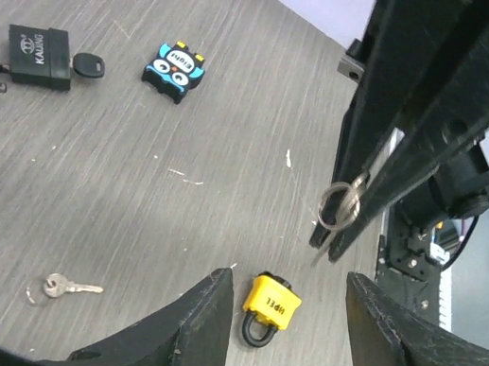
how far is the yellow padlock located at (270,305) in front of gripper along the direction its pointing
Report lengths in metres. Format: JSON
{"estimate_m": 0.113}
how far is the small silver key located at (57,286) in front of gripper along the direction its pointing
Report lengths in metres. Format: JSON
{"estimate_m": 0.093}
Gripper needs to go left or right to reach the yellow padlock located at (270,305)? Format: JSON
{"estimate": "left"}
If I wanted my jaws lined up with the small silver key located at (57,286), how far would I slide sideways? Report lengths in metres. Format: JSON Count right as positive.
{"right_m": -0.188}
